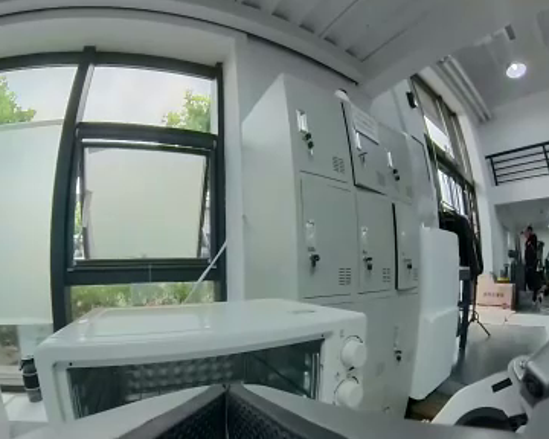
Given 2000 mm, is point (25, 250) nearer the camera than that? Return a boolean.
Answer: True
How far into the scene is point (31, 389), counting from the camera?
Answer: 523 mm
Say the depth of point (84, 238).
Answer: 1032 mm
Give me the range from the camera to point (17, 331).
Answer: 681 mm
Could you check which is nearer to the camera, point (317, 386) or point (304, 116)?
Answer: Point (317, 386)
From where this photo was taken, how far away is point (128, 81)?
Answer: 1304 mm
